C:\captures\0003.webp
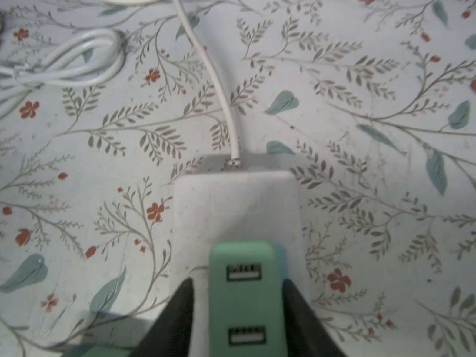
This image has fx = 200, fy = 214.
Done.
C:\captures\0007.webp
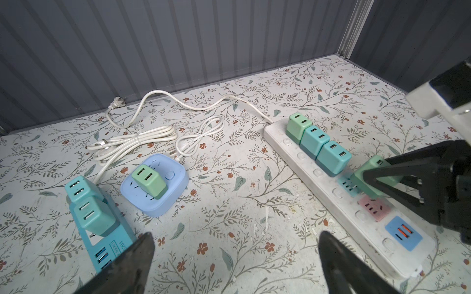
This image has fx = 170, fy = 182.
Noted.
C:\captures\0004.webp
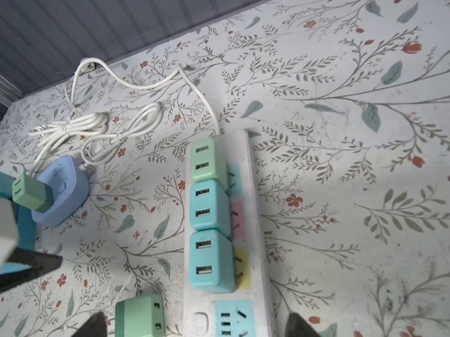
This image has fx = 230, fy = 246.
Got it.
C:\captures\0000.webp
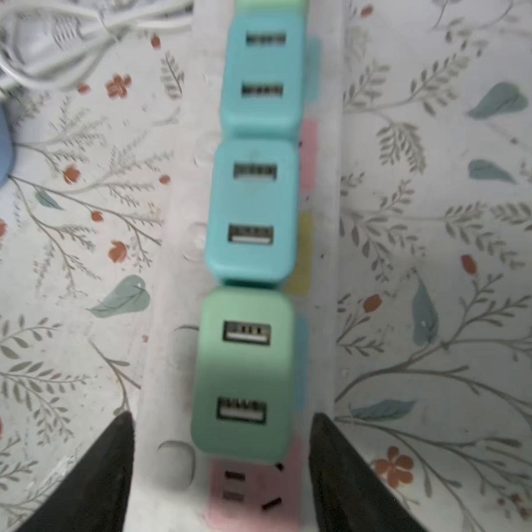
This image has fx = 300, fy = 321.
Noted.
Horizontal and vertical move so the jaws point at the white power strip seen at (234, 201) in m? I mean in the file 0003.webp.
left: 0.001 m and up: 0.017 m

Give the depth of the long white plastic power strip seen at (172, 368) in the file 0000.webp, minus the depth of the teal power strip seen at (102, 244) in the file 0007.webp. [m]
-0.116 m

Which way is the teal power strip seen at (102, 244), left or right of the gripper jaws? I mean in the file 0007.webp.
left

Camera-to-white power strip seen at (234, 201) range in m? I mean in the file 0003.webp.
0.124 m

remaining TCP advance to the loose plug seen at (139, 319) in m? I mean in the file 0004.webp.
0.092 m

